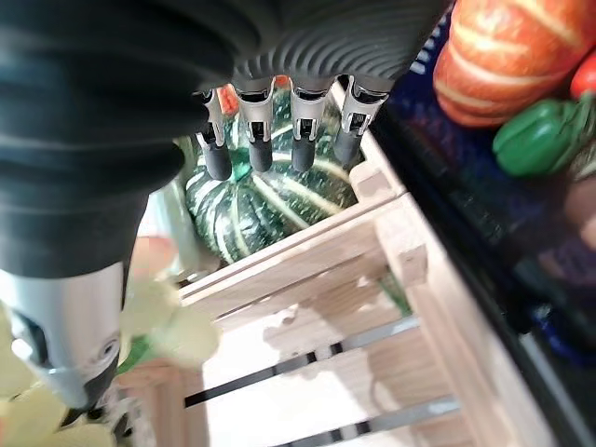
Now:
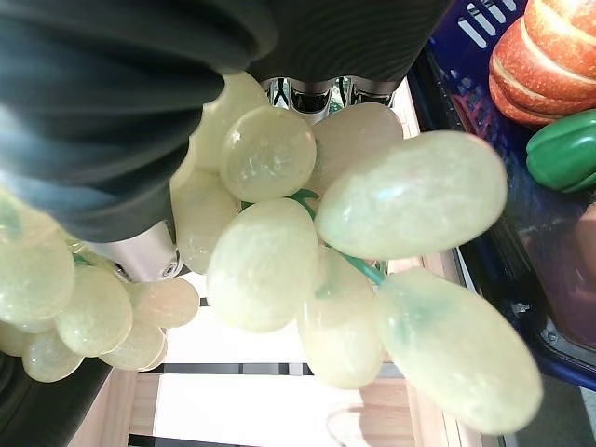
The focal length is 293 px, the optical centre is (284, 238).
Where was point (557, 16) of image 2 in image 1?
[480, 36]
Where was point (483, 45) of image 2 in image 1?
[422, 71]
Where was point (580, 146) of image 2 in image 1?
[542, 136]
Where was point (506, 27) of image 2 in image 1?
[437, 53]
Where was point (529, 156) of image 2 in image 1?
[498, 156]
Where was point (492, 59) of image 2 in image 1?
[434, 83]
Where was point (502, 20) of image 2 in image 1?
[432, 47]
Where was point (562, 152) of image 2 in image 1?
[527, 144]
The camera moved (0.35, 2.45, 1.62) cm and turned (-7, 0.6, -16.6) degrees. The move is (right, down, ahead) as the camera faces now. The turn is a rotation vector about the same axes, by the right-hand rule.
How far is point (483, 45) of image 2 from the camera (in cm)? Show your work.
Match in image 1: (422, 71)
Lens distortion: small
With the camera's turn undone = (422, 71) rotated by (7, -0.6, 16.6) degrees = (478, 73)
Shift in y = 73 - 45 = 28 px
Pixels from centre = 73 - 238 = -165 px
Depth = (focal length × move down - pixels from centre × move ahead) / shift = (293 × 2.45 - (-165) × 1.62) / 28 = (717.85 - (-267.3)) / 28 = 985.15 / 28 = 35.2 cm
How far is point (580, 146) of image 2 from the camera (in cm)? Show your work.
Match in image 1: (542, 136)
Lens distortion: small
With the camera's turn undone = (542, 136) rotated by (7, -0.6, 16.6) degrees = (569, 177)
Shift in y = 177 - 146 = 31 px
Pixels from centre = 177 - 238 = -61 px
Depth = (focal length × move down - pixels from centre × move ahead) / shift = (293 × 2.45 - (-61) × 1.62) / 31 = (717.85 - (-98.82)) / 31 = 816.67 / 31 = 26.3 cm
